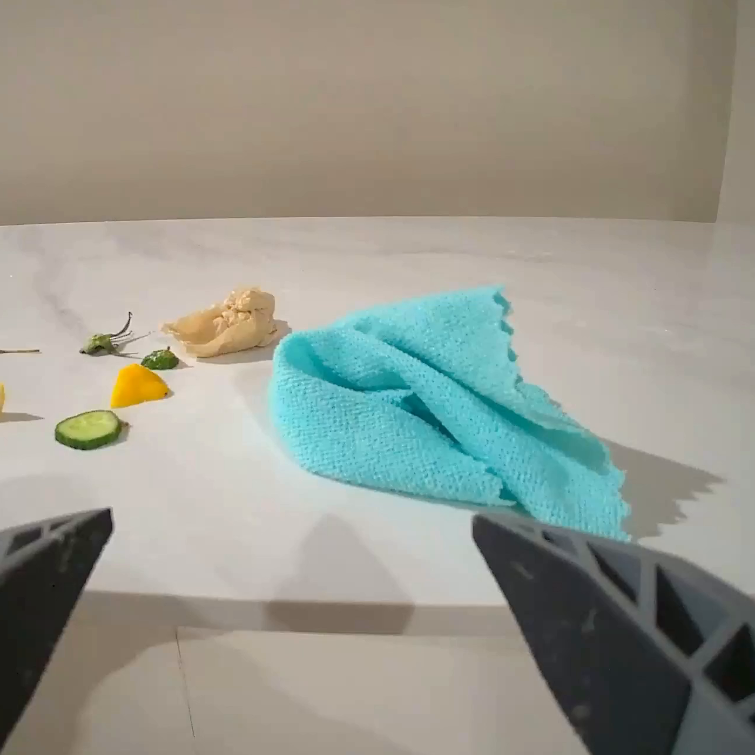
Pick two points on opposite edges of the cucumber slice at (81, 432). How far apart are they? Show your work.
Real span ≈ 2.9 cm
Edge pixels: (55, 439), (122, 422)
Span in pixels = √((122 - 55)² + (439 - 422)²) = 69 px
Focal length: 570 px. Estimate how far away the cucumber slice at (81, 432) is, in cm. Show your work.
Depth = focal length × real span / span in pixels = 570 × 2.9 / 69 = 24.0 cm
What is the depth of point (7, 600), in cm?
7.6
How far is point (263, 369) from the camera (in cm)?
32.0
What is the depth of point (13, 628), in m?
0.077
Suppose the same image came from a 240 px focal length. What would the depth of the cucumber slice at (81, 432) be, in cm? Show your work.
Depth = focal length × real span / span in pixels = 240 × 2.9 / 69 = 10.1 cm
